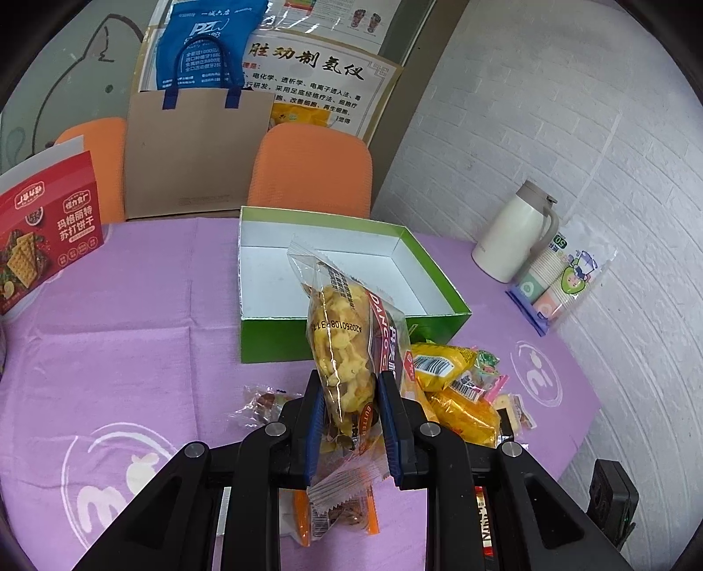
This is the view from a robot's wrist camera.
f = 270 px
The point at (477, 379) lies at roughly 11.0 in from the camera.
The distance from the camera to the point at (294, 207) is 27.6 in.
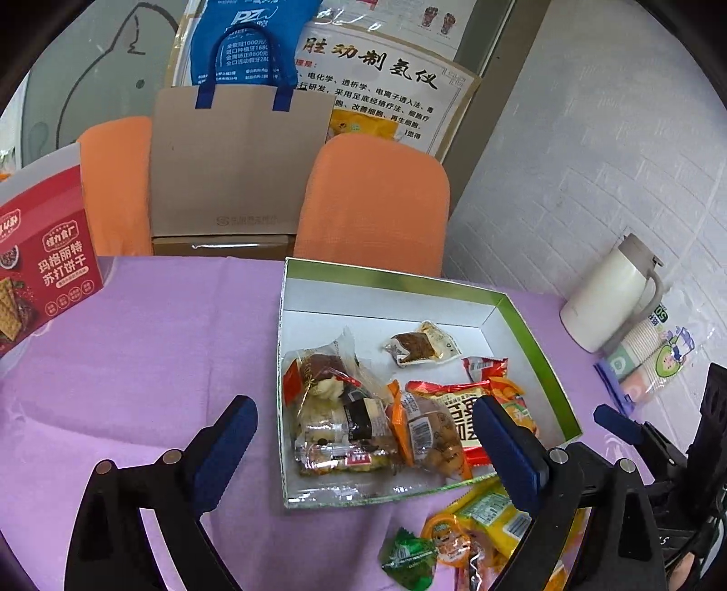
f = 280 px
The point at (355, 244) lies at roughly 24.6 in from the camera.
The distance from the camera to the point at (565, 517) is 1.6 in.
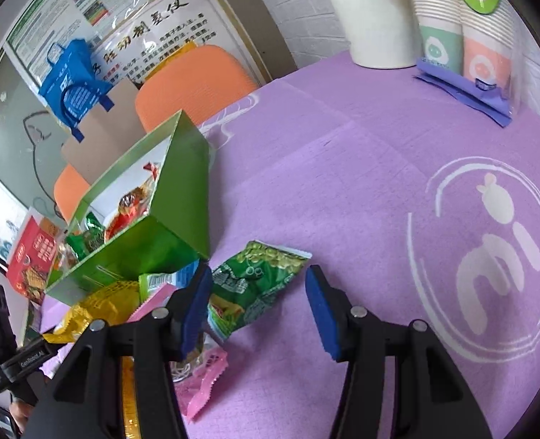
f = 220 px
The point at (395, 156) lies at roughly 6.1 in from the camera.
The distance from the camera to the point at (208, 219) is 8.1 in.
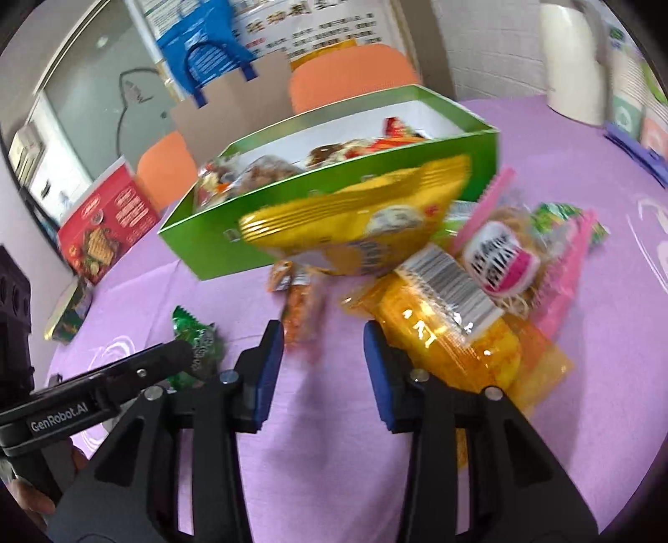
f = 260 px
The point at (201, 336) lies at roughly 6.0 in from the camera.
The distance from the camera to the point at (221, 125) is 27.1 in.
